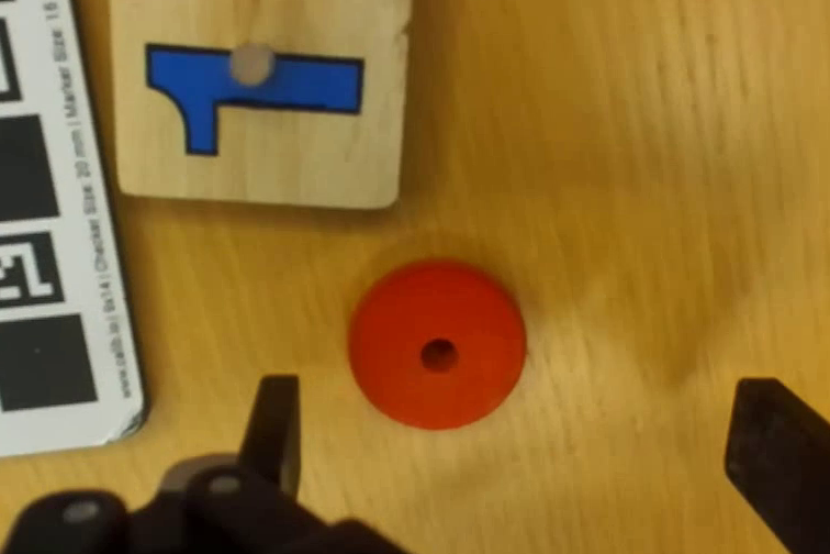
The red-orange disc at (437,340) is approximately 3.6 cm in width.
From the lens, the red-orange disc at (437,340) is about 16.8 cm away.
